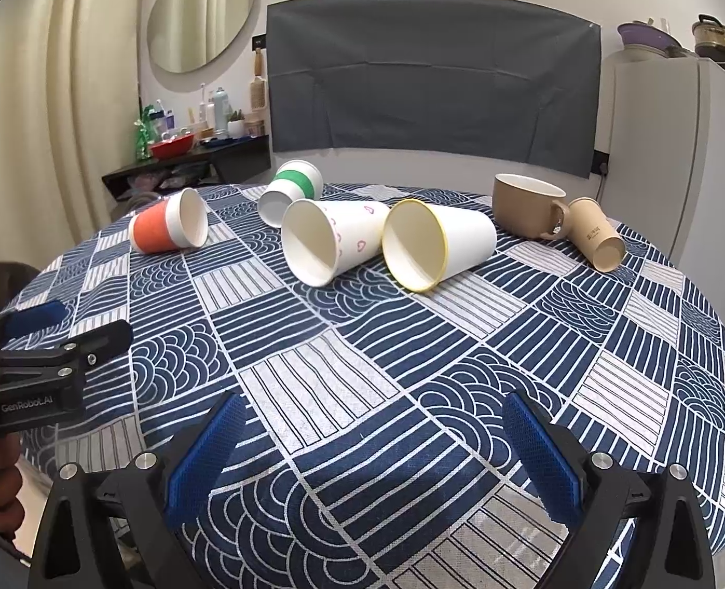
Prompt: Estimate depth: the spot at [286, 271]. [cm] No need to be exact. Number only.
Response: 30

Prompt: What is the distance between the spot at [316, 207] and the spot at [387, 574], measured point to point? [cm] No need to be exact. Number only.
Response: 24

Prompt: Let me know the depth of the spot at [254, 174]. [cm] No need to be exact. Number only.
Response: 104

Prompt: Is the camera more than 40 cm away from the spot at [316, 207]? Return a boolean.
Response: False

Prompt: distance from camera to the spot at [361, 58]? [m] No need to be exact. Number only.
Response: 0.85

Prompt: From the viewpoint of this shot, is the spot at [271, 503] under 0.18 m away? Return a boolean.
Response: True

